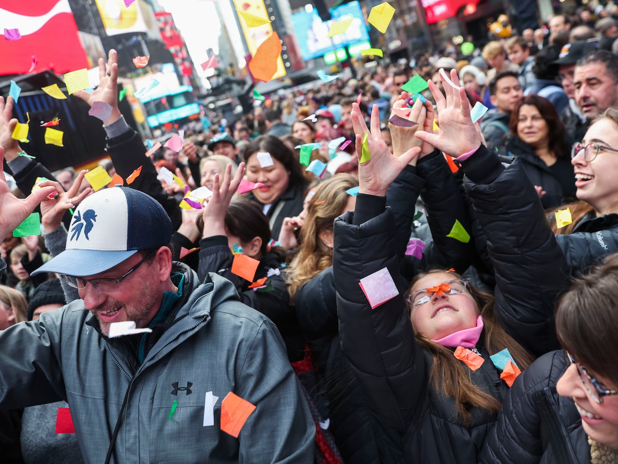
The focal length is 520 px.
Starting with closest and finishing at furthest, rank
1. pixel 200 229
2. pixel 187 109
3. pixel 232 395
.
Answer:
pixel 232 395
pixel 200 229
pixel 187 109

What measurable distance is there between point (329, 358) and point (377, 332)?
0.66 m

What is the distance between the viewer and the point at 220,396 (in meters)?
1.76

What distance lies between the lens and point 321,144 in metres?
5.70

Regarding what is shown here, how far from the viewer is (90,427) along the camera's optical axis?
1827mm

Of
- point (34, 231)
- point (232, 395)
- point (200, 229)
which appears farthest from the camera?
point (200, 229)

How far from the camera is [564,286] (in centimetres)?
205

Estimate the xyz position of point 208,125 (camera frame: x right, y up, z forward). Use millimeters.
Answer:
(-3791, 4036, 19679)

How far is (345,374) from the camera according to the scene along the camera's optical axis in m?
2.37

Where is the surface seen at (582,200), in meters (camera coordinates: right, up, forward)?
(1.39, 0.16, 2.71)

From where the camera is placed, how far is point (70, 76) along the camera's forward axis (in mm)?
2655

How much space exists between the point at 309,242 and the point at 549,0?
31.1 m

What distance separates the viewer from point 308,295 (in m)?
2.47

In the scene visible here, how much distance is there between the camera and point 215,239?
2442 mm

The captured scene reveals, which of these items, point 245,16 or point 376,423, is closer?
point 376,423

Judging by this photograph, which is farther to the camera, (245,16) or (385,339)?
(245,16)

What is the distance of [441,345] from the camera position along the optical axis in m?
2.16

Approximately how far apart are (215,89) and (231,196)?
11938 mm

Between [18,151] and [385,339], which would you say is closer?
[385,339]

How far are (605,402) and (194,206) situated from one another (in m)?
2.34

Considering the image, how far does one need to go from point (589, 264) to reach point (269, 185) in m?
2.60

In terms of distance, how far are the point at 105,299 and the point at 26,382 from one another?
0.45m

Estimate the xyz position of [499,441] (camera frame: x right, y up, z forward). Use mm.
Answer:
(634, -696, 1755)
